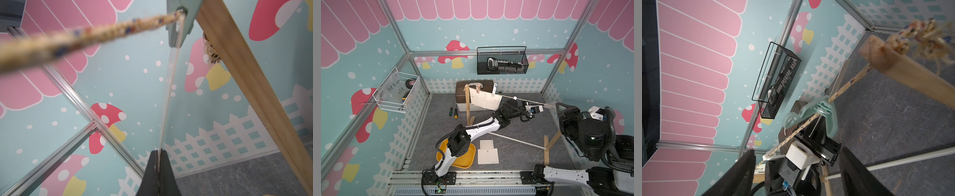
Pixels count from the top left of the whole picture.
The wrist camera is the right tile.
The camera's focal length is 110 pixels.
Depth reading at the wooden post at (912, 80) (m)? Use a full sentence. The z-distance from the camera to the wooden post at (912, 80) is 0.072 m.
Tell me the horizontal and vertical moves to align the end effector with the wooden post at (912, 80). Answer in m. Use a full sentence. The alignment correction needed for the wooden post at (912, 80) in the end effector's frame is 0.076 m right and 0.064 m up.
